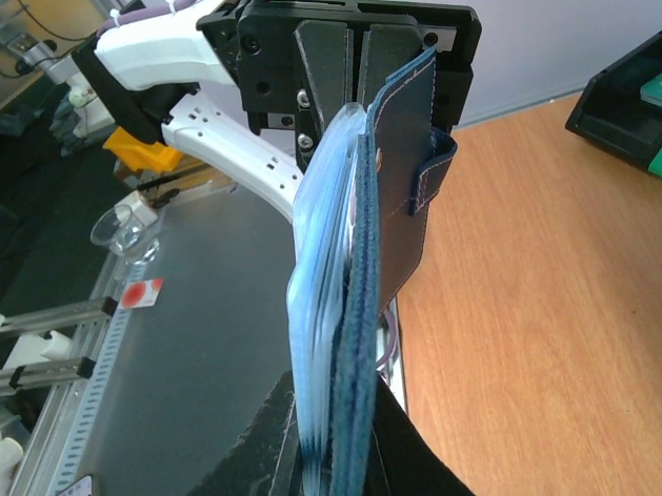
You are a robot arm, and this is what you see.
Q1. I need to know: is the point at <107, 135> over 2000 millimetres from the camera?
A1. No

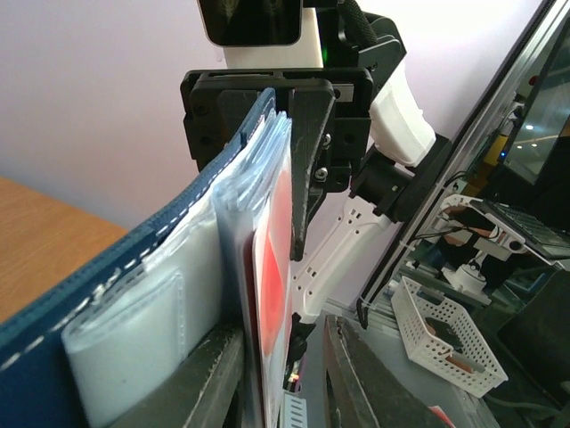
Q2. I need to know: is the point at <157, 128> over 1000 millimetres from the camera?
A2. No

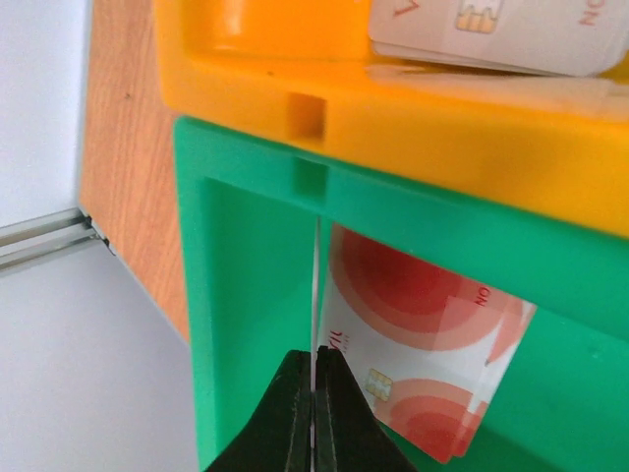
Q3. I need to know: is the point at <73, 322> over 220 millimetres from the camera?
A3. Yes

